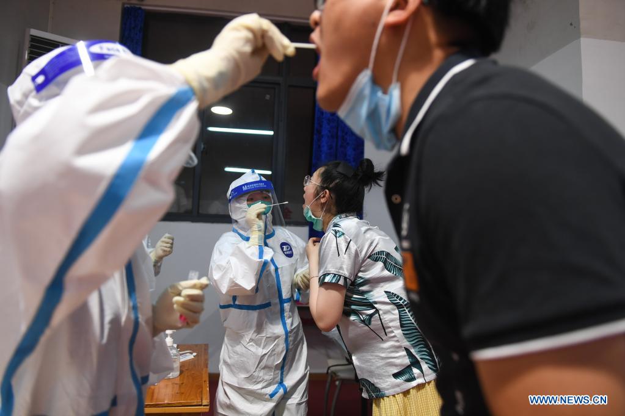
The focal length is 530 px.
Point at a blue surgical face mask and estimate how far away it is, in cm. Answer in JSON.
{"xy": [314, 218], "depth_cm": 231.7}
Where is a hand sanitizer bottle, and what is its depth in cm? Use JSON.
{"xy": [173, 355], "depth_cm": 200.8}
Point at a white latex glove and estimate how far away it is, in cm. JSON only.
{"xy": [233, 58], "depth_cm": 94.1}
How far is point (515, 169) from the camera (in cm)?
62.9
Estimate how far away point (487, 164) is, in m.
0.637
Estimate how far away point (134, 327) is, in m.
0.987
